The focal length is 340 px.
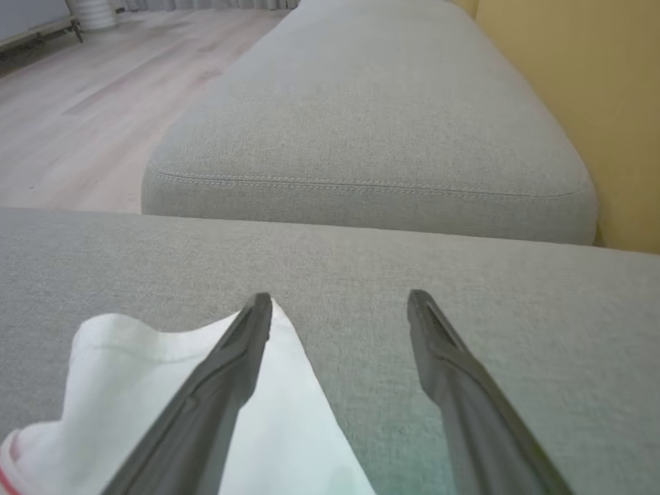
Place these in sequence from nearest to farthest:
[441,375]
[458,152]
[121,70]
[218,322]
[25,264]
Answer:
[441,375] < [218,322] < [25,264] < [458,152] < [121,70]

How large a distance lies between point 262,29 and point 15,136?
1.720 meters

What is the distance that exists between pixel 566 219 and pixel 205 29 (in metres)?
2.794

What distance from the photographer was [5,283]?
20.6 cm

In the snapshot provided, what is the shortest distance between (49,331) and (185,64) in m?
2.027

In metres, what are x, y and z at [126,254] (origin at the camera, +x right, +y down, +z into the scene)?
(-0.137, 0.005, 0.228)

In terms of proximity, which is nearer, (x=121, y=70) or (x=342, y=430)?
(x=342, y=430)

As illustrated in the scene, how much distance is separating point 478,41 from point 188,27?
2.482 metres

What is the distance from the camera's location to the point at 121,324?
0.144 m

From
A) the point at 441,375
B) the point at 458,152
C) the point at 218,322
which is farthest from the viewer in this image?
the point at 458,152

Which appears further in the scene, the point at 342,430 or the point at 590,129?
the point at 590,129

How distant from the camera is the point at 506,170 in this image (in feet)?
1.228

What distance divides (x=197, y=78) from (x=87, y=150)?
2.363 ft

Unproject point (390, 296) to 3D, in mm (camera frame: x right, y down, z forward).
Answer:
(36, 29, 198)

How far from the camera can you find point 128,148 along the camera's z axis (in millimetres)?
1165

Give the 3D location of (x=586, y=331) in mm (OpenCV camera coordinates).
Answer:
(142, 47, 180)

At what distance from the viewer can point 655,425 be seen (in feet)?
0.456

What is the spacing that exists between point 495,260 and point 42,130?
1658mm

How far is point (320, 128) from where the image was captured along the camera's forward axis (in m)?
0.418

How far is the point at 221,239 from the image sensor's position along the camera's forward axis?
0.240 m

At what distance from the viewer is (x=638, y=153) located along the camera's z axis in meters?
0.370

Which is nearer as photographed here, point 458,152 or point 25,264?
point 25,264

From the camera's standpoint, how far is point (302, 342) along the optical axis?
0.560ft
